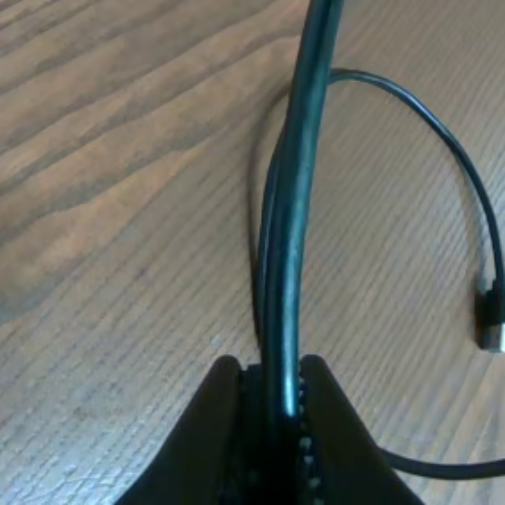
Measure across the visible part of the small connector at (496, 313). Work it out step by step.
Physical size ~ 3.4 cm
Edge pixels: (496, 280), (496, 351)
Size in pixels = 351 - 280 = 71 px
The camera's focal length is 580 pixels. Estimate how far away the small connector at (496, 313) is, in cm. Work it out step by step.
Depth = focal length * physical size / size in pixels = 580 * 3.4 / 71 = 27.8 cm
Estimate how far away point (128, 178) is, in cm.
21.3
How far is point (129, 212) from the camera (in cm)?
20.9
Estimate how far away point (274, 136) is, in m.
0.25
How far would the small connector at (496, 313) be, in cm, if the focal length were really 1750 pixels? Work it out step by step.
Depth = focal length * physical size / size in pixels = 1750 * 3.4 / 71 = 83.8 cm
